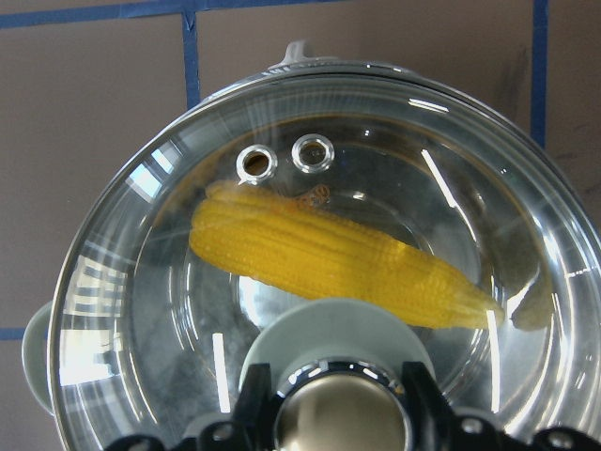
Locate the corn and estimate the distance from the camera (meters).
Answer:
[319,258], 0.225 meters

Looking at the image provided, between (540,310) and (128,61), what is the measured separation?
308 mm

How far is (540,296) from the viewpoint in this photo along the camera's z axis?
20.8cm

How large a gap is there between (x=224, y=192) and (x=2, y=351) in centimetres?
27.0

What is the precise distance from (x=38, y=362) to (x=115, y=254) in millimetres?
71

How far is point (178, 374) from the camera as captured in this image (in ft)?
0.82

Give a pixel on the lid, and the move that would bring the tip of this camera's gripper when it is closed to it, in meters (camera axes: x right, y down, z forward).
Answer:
(142, 281), offset (-0.096, -0.030, 0.065)

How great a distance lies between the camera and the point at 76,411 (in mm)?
199

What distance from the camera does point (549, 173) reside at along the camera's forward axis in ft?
0.57

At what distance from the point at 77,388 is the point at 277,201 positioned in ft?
0.43

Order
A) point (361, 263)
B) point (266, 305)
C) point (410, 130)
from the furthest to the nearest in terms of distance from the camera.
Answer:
point (266, 305), point (361, 263), point (410, 130)

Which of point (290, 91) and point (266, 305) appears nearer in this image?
point (290, 91)

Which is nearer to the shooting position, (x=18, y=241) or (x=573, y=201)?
(x=573, y=201)

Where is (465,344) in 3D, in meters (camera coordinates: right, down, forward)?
(0.100, 0.076, 0.272)

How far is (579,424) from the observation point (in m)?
0.19

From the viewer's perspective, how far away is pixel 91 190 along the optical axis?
1.076ft

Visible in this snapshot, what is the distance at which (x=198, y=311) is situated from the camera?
271 mm

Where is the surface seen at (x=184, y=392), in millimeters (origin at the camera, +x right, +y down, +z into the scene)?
(-71, 98, 252)

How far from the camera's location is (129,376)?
8.72 inches
